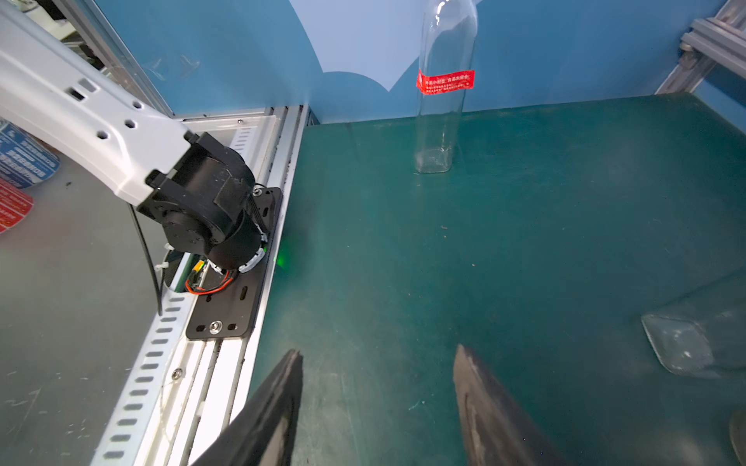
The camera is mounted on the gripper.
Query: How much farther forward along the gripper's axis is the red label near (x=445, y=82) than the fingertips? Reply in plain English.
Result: In the gripper's forward direction, the gap from the tips to the red label near (x=445, y=82) measures 0.272 metres.
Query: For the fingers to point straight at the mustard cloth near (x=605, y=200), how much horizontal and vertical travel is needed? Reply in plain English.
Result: I can't answer that: there isn't a mustard cloth in the photo.
